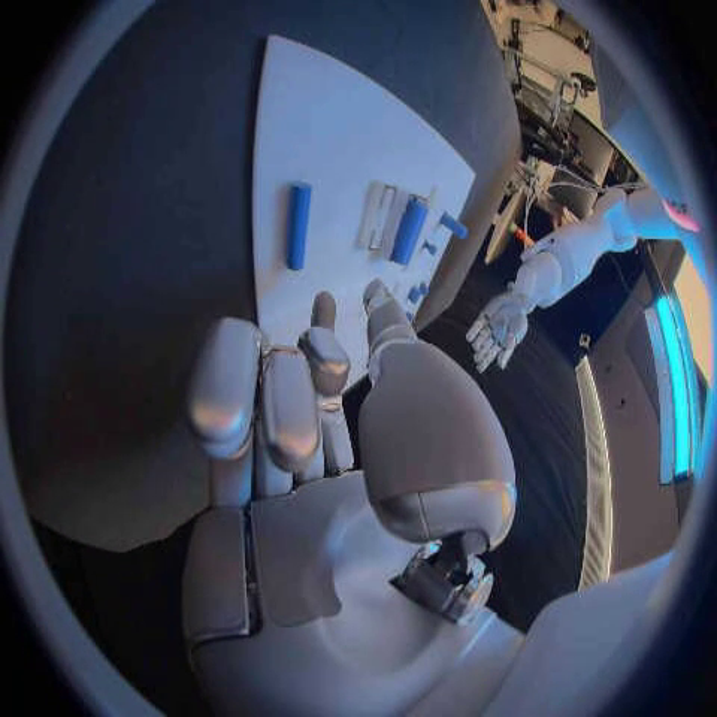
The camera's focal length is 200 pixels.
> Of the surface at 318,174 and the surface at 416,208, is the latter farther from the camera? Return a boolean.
True
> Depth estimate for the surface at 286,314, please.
18.1 centimeters
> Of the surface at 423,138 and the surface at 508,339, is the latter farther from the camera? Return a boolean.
True
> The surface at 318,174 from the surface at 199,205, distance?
8.3 centimeters
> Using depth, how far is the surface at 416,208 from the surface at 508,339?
32.9 centimeters
